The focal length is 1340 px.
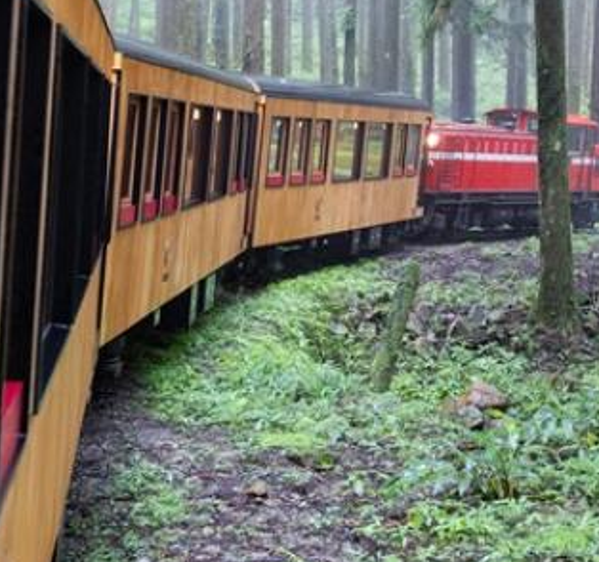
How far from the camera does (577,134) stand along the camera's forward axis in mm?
32048

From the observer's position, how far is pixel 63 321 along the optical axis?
5.77 metres

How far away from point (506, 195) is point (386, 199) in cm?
664

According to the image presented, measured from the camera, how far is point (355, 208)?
22.4 meters

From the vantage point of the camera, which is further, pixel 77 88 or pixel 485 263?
pixel 485 263

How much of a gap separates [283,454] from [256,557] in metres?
2.39

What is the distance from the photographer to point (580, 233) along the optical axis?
30.2 metres

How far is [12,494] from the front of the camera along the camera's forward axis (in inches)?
143

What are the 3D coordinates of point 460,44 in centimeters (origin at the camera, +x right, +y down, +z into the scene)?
(458, -671, 3770)

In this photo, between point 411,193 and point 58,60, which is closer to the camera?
point 58,60

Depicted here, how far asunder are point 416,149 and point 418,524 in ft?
59.5

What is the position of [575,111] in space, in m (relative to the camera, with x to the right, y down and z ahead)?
(9.43, -5.79, 45.51)

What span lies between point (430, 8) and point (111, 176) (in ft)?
26.0

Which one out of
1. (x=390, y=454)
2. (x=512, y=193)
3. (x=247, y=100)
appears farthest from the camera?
(x=512, y=193)

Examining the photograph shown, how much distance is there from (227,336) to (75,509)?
251 inches

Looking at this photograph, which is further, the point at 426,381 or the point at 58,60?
the point at 426,381

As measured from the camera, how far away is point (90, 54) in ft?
21.2

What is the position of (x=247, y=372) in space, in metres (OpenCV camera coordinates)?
(-0.50, 0.87, 13.08)

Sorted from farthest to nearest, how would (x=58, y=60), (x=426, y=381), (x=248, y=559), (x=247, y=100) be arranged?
(x=247, y=100) > (x=426, y=381) > (x=248, y=559) > (x=58, y=60)

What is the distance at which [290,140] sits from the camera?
19.0 metres

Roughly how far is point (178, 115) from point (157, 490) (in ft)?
14.5

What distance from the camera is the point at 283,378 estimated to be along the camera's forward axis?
1273 centimetres

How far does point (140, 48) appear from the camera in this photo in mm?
10341
